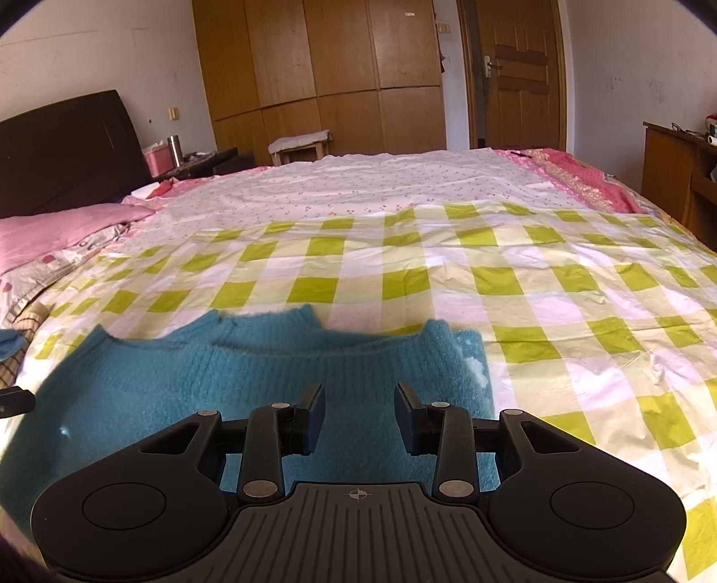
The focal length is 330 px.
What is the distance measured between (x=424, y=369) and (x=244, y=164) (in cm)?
173.4

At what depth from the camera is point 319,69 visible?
1.79m

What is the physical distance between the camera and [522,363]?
0.848 ft

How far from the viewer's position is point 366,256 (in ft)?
1.47

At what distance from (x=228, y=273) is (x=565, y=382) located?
439mm

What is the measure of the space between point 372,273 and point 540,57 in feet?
9.68

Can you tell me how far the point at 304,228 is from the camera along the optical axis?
1.870 feet

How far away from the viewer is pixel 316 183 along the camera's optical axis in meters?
0.87

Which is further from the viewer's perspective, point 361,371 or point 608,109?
point 608,109

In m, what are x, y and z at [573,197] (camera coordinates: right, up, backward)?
(0.490, 0.256, -0.619)

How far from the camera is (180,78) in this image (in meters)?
1.62

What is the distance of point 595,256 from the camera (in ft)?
1.26

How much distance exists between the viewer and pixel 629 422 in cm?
18.6

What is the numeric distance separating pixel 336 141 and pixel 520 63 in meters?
1.73

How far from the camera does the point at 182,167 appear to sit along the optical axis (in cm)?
141.5

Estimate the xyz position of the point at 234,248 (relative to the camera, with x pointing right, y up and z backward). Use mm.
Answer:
(-215, 106, -542)

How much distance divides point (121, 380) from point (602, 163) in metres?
2.92

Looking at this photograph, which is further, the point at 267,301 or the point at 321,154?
the point at 321,154

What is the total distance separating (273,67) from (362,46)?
621 mm

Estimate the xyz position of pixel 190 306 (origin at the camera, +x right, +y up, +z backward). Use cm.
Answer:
(-22.3, 0.5, -40.4)

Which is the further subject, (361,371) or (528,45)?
(528,45)

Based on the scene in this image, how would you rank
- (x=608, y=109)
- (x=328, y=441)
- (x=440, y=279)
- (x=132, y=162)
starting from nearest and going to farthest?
(x=328, y=441), (x=440, y=279), (x=132, y=162), (x=608, y=109)

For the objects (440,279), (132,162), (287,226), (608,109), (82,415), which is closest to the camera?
(82,415)
